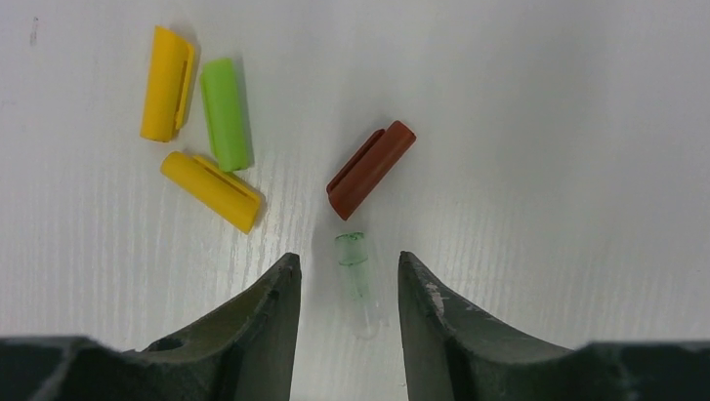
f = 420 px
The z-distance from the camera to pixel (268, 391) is 0.087 m.
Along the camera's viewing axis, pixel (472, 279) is 0.170 m out.
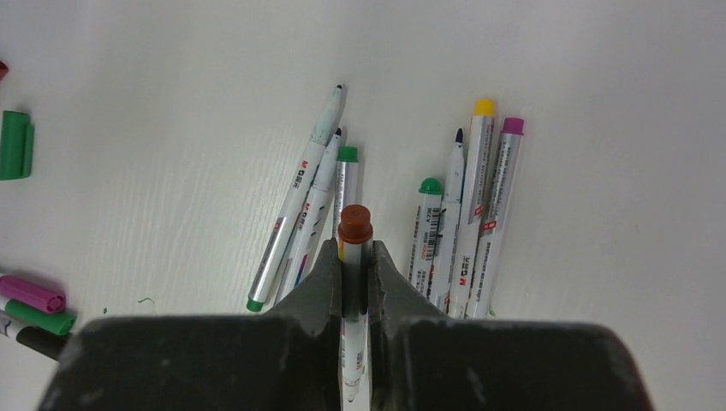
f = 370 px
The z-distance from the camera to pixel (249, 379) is 0.031 m.
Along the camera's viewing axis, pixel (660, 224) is 0.175 m out.
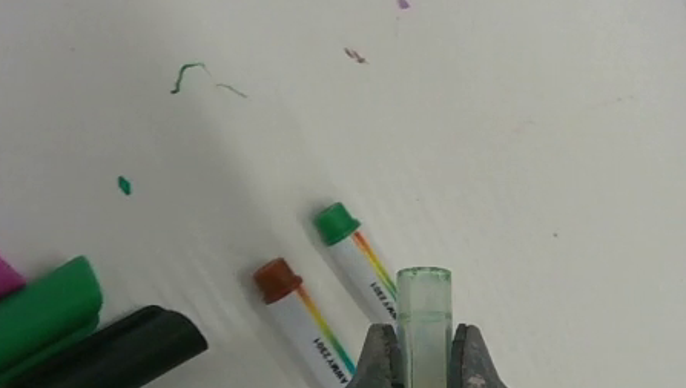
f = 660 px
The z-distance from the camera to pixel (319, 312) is 0.163 m.
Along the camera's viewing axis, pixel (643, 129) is 0.255 m out.
